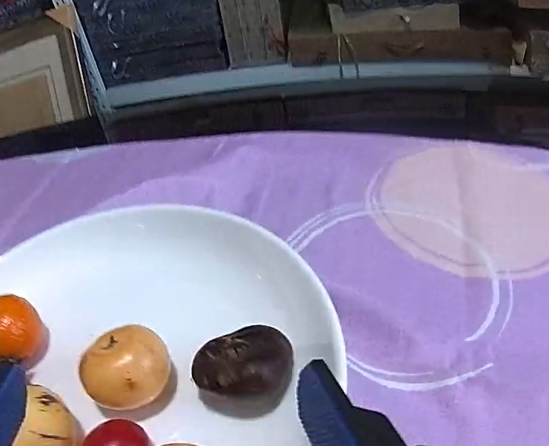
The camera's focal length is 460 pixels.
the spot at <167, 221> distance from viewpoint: 11.2 inches
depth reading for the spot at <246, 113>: 49.6 inches
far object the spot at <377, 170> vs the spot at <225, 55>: the spot at <225, 55>
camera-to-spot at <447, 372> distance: 8.4 inches
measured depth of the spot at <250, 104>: 48.9 inches
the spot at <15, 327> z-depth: 8.6 inches
